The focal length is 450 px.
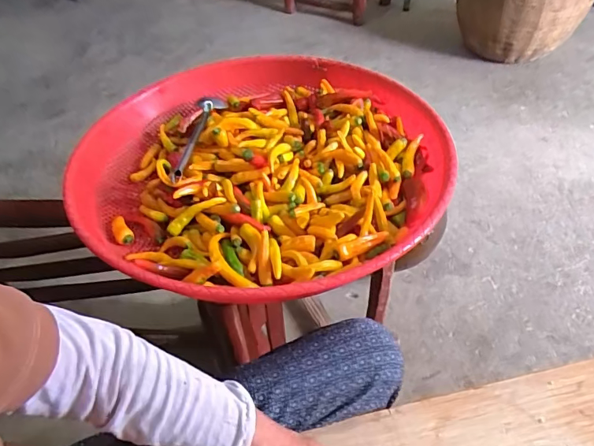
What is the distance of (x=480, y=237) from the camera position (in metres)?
1.029

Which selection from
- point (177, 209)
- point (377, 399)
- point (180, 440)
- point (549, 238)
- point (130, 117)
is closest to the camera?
point (180, 440)

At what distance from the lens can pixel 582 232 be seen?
1.025m

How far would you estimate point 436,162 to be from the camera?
22.51 inches

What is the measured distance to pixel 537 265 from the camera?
97.5 cm

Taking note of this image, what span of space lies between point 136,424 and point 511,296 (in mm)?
805

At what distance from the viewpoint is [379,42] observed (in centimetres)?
171.2

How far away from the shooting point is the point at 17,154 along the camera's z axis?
4.604 ft

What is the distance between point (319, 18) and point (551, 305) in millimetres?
1523

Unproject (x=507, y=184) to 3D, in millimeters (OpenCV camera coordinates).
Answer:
(521, -94, 1134)

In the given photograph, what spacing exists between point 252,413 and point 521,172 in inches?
40.59

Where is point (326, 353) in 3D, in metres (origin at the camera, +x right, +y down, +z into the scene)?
(0.030, 0.132, 0.457)

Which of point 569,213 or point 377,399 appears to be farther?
point 569,213

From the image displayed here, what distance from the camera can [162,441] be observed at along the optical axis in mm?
356

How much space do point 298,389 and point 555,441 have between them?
25.4cm

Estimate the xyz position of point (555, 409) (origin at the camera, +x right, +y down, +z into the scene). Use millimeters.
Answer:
(263, 189, 464)

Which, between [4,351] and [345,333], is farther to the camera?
[345,333]

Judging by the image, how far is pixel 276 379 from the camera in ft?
1.451

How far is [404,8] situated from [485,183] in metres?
0.973

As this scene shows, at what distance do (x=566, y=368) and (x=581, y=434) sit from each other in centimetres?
7.0

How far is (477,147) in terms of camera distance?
1.225 meters

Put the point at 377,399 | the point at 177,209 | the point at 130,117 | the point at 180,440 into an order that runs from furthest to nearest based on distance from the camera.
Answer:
the point at 130,117, the point at 177,209, the point at 377,399, the point at 180,440

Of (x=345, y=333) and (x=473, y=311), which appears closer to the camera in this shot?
(x=345, y=333)
